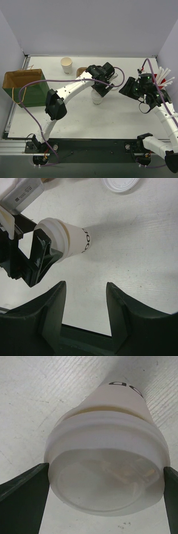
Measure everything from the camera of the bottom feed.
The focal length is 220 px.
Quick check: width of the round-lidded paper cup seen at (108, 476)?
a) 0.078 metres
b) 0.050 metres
a) 0.078 metres
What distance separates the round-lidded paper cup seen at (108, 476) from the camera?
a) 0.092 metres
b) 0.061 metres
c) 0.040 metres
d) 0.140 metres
d) 0.140 metres
